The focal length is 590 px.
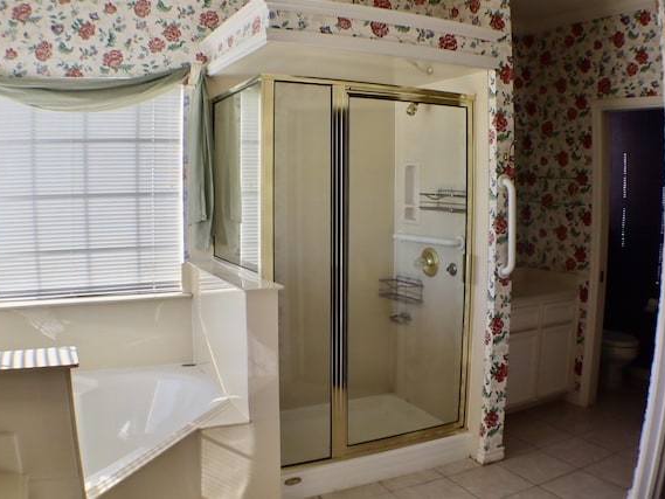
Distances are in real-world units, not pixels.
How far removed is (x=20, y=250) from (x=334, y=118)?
1.70 meters

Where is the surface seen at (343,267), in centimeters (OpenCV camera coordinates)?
(5, 9, 293)

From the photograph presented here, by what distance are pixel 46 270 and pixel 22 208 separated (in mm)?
330

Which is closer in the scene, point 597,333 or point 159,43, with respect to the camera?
point 159,43

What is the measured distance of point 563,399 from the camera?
13.6 feet

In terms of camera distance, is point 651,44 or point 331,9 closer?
point 331,9

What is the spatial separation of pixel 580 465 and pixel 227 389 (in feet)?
6.32

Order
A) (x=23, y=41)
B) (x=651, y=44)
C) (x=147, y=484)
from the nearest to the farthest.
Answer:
1. (x=147, y=484)
2. (x=23, y=41)
3. (x=651, y=44)

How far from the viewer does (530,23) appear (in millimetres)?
4216

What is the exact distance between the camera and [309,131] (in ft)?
9.07

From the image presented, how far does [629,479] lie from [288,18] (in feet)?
9.03

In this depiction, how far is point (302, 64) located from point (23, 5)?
1.37 metres

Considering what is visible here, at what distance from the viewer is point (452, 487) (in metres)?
2.90

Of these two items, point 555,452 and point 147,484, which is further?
point 555,452

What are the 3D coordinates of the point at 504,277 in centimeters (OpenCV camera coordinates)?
(90, 15, 313)

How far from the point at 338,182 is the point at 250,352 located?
3.09ft

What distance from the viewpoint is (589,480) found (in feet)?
9.84

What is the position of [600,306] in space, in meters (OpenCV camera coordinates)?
(1.80, 0.38, 4.01)

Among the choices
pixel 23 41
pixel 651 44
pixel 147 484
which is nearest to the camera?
pixel 147 484

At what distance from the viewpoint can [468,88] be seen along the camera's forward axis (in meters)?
3.15

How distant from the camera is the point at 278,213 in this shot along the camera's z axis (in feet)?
9.04

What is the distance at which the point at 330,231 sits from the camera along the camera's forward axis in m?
2.87

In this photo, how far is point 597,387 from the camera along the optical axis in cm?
437
